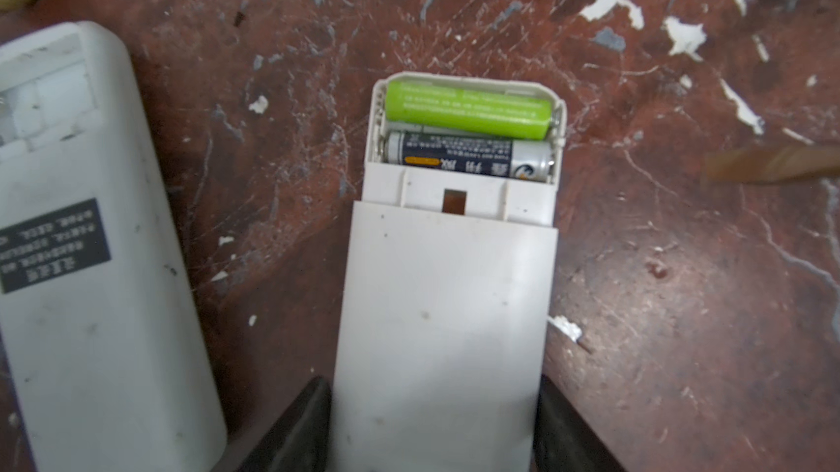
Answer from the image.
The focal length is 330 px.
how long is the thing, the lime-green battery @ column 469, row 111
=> About 4.2 cm.
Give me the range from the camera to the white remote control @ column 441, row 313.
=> About 8.0 cm.
